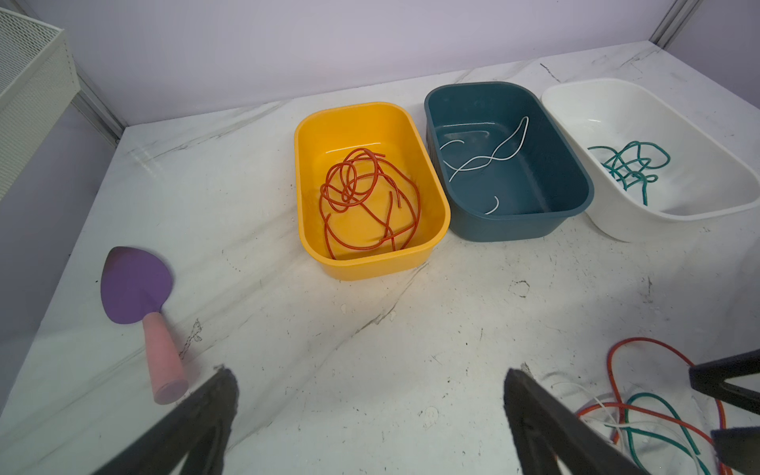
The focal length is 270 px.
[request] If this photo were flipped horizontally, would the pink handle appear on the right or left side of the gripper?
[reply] right
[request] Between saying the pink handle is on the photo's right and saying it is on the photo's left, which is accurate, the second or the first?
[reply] the second
